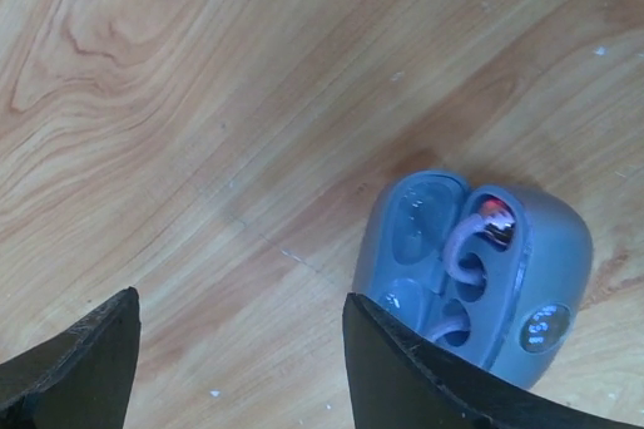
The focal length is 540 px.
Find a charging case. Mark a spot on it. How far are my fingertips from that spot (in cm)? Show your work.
Where the fingertips would meet: at (240, 304), depth ≈ 14.9 cm
Charging case: at (521, 307), depth ≈ 13.0 cm
Forward = object depth − fingertip depth = 13.0 − 14.9 = -1.9 cm
Right of the fingertips ≈ 6.8 cm
Down from the fingertips ≈ -0.1 cm
Distance = √(forward² + right² + down²) = √((-1.9)² + 6.8² + (-0.1)²) = 7.1 cm
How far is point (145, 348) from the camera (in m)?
0.227
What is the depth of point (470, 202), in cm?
14.0
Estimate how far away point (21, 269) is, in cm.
23.9
